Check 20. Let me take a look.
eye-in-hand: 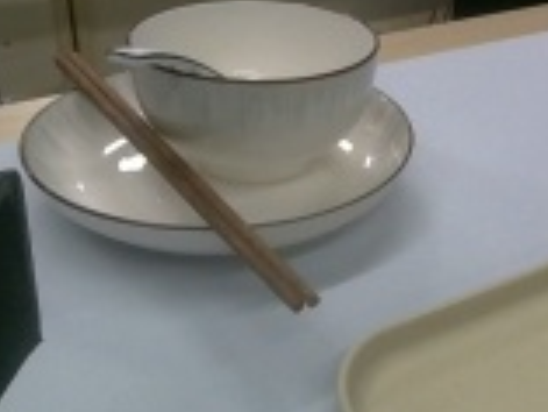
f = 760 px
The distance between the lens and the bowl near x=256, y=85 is 11.9 inches.
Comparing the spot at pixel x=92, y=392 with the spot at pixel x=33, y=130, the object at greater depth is the spot at pixel x=33, y=130.
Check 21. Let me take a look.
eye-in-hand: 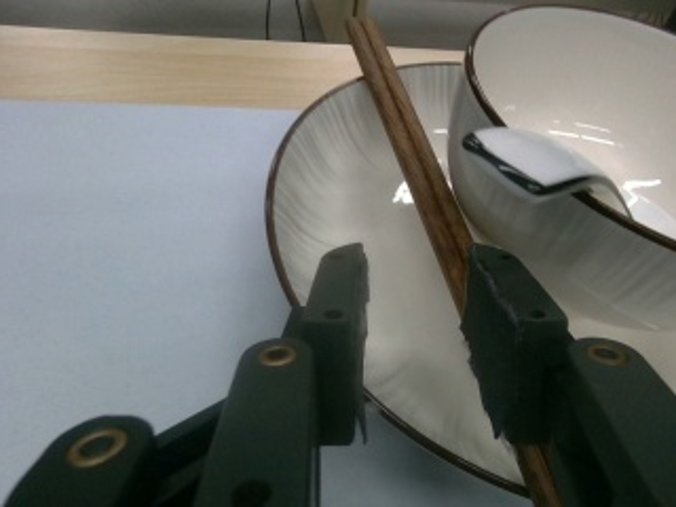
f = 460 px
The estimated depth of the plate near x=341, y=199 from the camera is 6.8 inches.
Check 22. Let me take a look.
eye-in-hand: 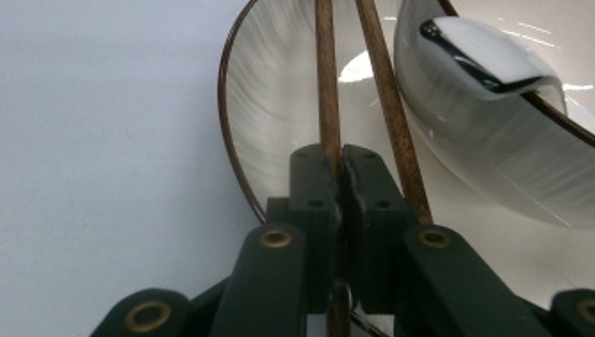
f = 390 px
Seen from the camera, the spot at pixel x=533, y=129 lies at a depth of 3.4 inches.
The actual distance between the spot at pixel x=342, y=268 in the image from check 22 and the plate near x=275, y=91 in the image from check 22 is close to 3.3 inches.
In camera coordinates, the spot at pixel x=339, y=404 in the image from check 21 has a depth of 3.0 inches.
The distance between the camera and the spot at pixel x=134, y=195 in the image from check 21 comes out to 7.0 inches.
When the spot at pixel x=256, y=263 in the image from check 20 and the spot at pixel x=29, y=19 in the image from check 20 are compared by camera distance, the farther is the spot at pixel x=29, y=19 in the image from check 20.
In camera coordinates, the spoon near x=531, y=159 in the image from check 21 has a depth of 2.9 inches.
